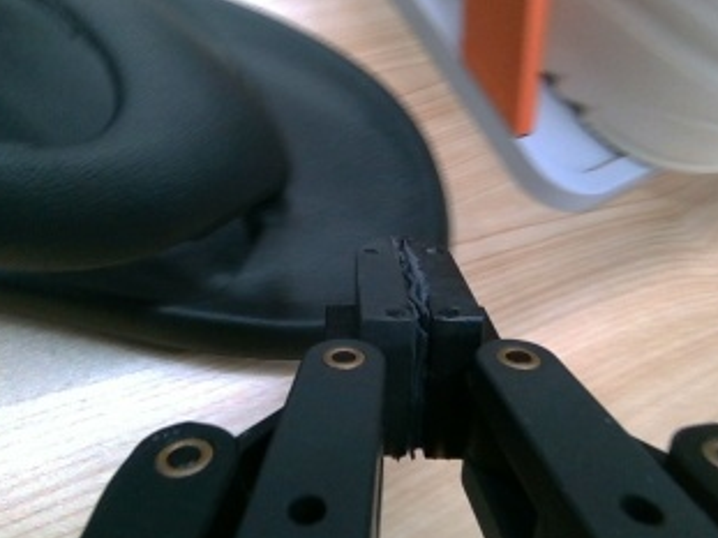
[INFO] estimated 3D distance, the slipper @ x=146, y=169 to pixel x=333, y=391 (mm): 59
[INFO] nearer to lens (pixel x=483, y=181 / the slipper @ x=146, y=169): slipper @ x=146, y=169
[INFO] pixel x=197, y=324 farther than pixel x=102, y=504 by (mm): 73
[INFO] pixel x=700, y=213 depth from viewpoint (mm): 199
